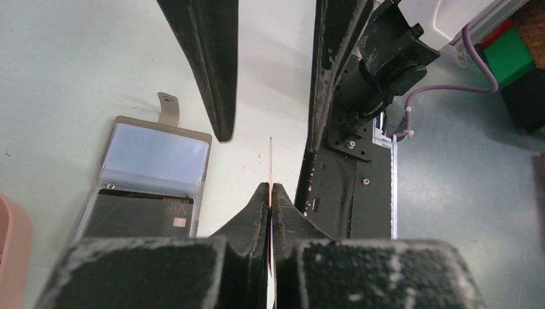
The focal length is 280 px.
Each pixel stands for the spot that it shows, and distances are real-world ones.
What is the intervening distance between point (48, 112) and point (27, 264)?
5.87 inches

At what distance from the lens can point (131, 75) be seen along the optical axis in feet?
1.088

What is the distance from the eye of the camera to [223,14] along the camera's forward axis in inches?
4.52

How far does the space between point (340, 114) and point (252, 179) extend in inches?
6.57

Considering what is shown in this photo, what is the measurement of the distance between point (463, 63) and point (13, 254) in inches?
30.53

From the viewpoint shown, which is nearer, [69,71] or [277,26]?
[69,71]

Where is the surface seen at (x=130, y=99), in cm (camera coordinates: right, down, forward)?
(-16.6, -6.5, 31.8)

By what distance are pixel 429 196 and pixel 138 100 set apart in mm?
411

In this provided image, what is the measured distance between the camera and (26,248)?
0.219m

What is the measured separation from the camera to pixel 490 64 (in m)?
0.614

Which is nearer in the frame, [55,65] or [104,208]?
[104,208]

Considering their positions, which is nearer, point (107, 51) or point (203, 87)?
point (203, 87)

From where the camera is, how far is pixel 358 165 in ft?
1.241

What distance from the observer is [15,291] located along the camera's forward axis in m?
0.203

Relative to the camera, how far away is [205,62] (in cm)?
10.7

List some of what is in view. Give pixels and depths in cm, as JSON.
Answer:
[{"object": "card holder", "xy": [157, 155], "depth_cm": 28.7}, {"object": "dark card marked VIP", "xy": [144, 219], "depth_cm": 25.2}, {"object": "tabletop", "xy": [77, 64], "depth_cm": 31.6}]

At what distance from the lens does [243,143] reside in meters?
0.341

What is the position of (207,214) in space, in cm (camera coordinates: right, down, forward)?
(-6.9, 6.2, 29.1)
